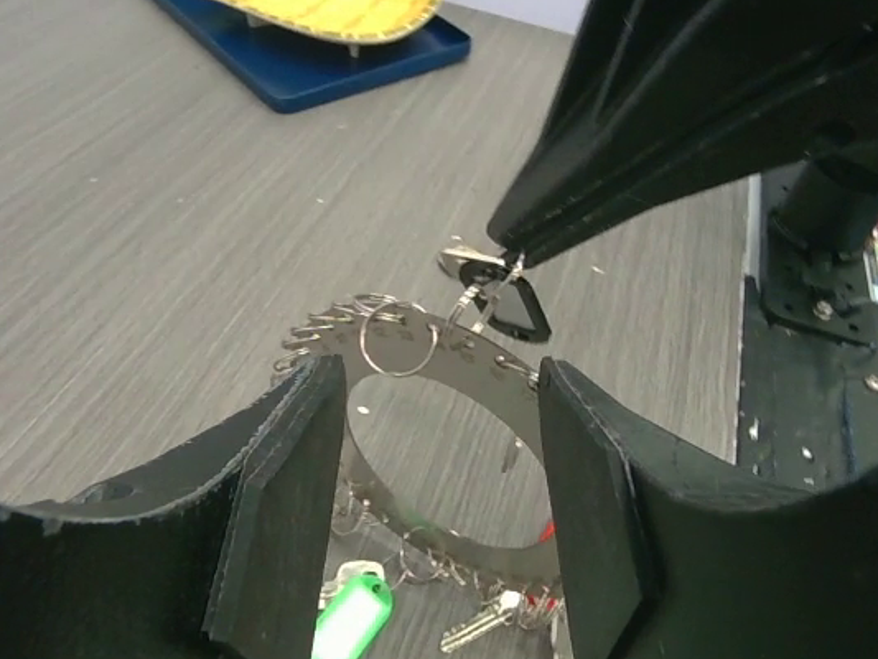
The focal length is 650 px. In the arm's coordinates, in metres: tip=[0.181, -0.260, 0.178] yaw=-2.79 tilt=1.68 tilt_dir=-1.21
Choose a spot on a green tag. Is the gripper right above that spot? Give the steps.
Green tag: at (358, 613)
Going straight down, the gripper lands at: (416, 623)
Gap right in the picture ≈ -0.024 m
Gap up in the picture ≈ 0.001 m
Picture right, in the arm's axes = (cos(yaw), sin(yaw)) = (cos(-2.79), sin(-2.79)) = (-0.939, -0.344)
Picture up, in the arm's axes = (-sin(yaw), cos(yaw)) = (0.344, -0.939)
Move = gap right * picture right + gap up * picture up = -0.024 * (-0.939, -0.344) + 0.001 * (0.344, -0.939) = (0.023, 0.007) m
New position = tip + move = (0.181, -0.260) + (0.023, 0.007) = (0.204, -0.253) m
Distance to move = sqrt(0.023^2 + 0.007^2) = 0.024 m
Lined up (within 0.02 m)? 0.024 >= 0.02, so no
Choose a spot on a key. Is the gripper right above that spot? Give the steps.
Key: at (499, 610)
Going straight down, the gripper lands at: (416, 623)
Gap right in the picture ≈ 0.034 m
Gap up in the picture ≈ 0.006 m
Picture right, in the arm's axes = (cos(yaw), sin(yaw)) = (cos(-2.79), sin(-2.79)) = (-0.939, -0.344)
Picture up, in the arm's axes = (-sin(yaw), cos(yaw)) = (0.344, -0.939)
Move = gap right * picture right + gap up * picture up = 0.034 * (-0.939, -0.344) + 0.006 * (0.344, -0.939) = (-0.030, -0.017) m
New position = tip + move = (0.181, -0.260) + (-0.030, -0.017) = (0.151, -0.277) m
Distance to move = sqrt((-0.030)^2 + (-0.017)^2) = 0.034 m
Lined up (within 0.02 m)? 0.034 >= 0.02, so no
